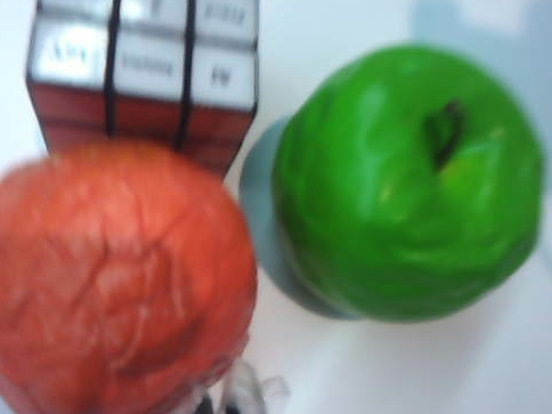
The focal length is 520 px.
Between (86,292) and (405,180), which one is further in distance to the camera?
(405,180)

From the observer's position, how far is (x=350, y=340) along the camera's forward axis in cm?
18.5

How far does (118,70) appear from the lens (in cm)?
12.7

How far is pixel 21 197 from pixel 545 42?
25.0cm

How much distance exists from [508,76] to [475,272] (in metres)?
0.143

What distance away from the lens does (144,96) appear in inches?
5.03

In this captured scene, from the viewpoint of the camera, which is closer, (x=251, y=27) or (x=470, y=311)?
(x=251, y=27)

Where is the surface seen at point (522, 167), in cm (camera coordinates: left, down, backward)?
(-6.7, -1.1, -14.2)

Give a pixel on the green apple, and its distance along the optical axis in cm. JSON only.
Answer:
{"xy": [411, 179], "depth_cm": 12.9}

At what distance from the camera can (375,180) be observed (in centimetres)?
12.8

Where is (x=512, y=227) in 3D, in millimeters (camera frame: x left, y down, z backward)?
(-62, 5, -138)

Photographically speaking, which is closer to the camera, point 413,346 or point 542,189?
point 542,189

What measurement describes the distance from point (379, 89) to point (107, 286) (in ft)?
0.272

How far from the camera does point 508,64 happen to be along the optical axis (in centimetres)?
24.7

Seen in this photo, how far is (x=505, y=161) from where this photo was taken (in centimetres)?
14.1

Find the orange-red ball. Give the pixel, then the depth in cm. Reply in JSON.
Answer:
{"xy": [110, 294], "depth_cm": 10.4}

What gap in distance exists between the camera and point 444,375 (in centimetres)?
19.2

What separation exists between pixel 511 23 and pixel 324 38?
3.98 inches

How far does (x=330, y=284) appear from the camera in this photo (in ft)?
0.489
